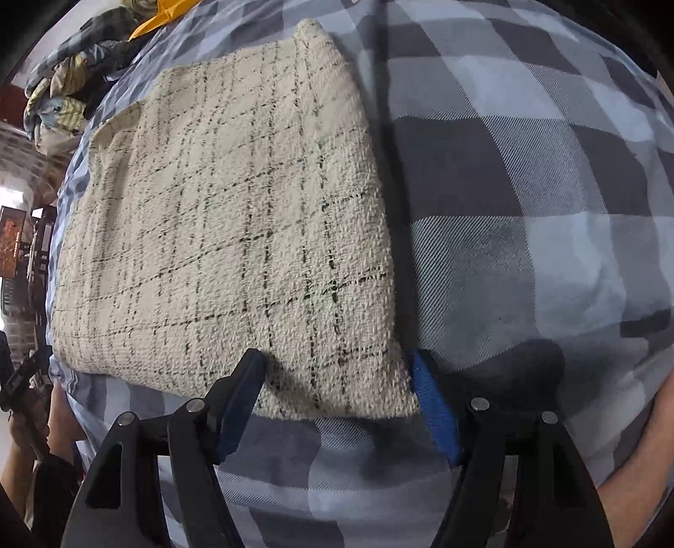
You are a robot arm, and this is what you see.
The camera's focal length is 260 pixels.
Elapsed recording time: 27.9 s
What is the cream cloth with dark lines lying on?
It is lying on the blue, grey and black checked fabric.

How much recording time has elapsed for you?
27.9 seconds

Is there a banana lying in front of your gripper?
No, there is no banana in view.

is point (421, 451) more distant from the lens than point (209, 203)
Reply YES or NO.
NO.

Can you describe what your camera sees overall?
A cream woven cloth with dark broken lines lies on a blue, grey and black checked fabric surface, with two gripper jaws near its lower edge. Parts of a person's arms show at the sides, and some clothes or cloths and other clutter are visible at the upper left.

